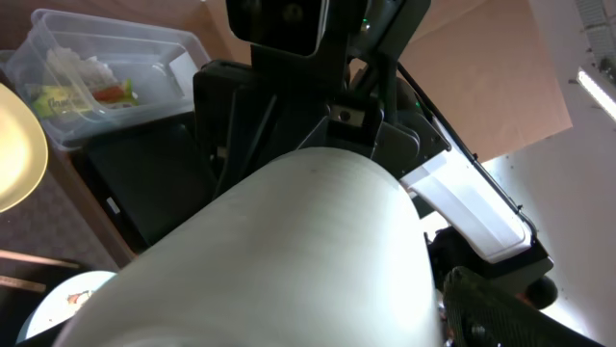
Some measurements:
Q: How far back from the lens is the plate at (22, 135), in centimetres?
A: Approx. 36.3 centimeters.
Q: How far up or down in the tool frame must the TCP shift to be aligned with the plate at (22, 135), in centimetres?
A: Down: 4.7 centimeters.
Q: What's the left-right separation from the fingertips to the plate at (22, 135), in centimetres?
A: Left: 33.8 centimeters.
